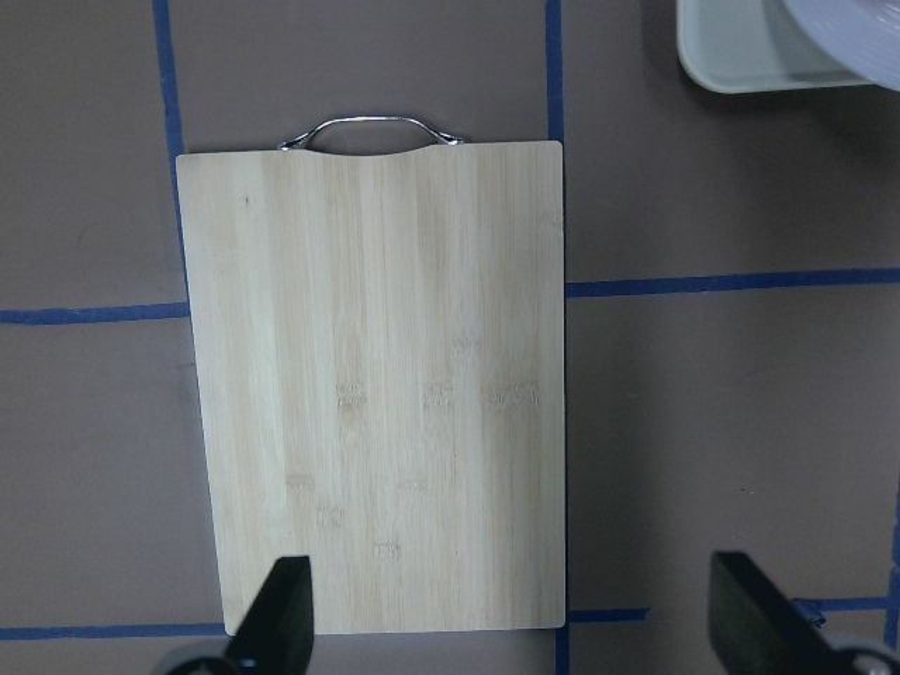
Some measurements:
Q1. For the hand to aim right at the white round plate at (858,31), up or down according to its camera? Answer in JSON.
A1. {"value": "up"}

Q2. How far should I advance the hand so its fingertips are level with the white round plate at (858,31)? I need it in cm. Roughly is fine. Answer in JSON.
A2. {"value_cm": 26}

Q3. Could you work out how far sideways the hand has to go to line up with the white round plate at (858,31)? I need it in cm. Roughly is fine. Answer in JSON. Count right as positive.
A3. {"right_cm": 23}

